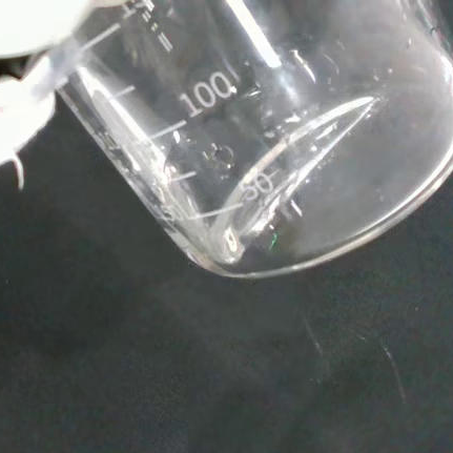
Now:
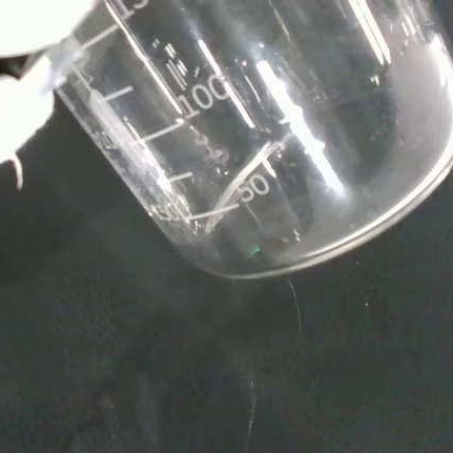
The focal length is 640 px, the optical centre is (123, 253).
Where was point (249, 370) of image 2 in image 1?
[349, 450]
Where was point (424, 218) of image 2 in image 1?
out of view
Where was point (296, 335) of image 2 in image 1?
[400, 408]
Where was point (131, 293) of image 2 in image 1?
[204, 364]
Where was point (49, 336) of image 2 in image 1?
[118, 413]
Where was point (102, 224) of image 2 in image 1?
[167, 291]
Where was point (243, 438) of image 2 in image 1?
out of view
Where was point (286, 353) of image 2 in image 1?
[390, 429]
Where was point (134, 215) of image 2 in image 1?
[200, 280]
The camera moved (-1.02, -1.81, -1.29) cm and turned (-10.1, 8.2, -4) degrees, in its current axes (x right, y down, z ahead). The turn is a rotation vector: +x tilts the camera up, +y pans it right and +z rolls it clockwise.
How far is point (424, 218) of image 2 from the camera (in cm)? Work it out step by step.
Match in image 1: out of view, so can't triangulate
Estimated depth: about 34.3 cm
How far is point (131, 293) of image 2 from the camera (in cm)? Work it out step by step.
Match in image 1: (204, 364)
Lens distortion: small
Without the rotation = (204, 364) rotated by (10.1, -8.2, 4) degrees = (107, 252)
Disparity in y = 252 - 293 = -41 px
Pixels from centre = 252 - 253 = -1 px
Depth = (focal length * move down - pixels from centre * move ahead) / disparity = (640 * (-1.81) - (-1) * (-1.29)) / (-41) = (-1158.4 - 1.29) / (-41) = -1159.69 / (-41) = 28.3 cm
